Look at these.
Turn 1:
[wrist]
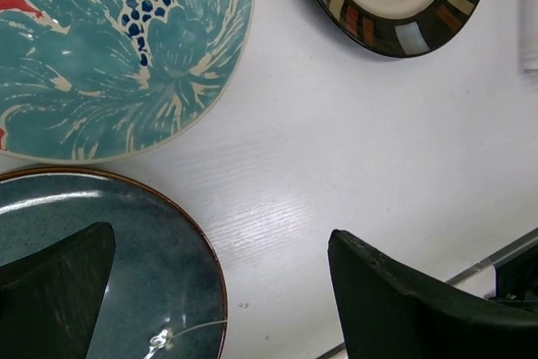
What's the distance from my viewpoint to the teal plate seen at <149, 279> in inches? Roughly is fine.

10 in

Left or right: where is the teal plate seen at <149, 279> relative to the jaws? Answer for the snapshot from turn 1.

Left

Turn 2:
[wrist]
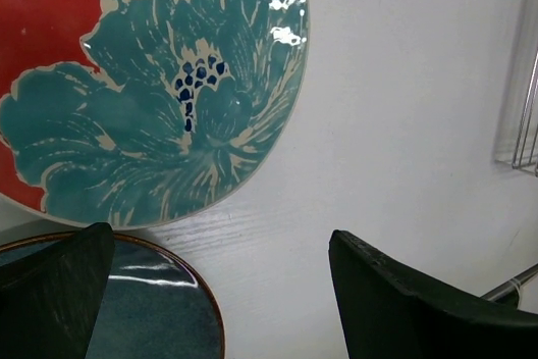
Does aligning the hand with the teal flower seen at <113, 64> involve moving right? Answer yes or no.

No

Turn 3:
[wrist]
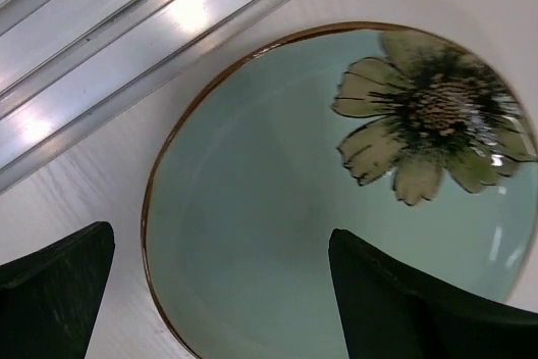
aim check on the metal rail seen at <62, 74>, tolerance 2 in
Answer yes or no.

No

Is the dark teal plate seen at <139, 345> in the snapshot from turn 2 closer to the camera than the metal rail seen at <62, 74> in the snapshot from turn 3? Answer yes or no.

No

